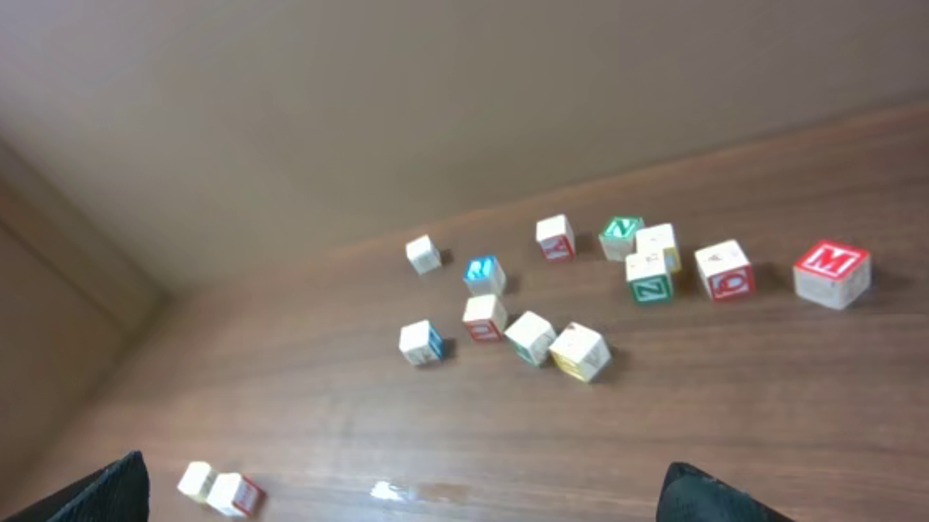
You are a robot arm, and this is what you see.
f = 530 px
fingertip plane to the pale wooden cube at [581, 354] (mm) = 277
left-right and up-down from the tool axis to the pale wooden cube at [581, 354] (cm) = right by 13.3; down by 13.9
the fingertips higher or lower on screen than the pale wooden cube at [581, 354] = lower
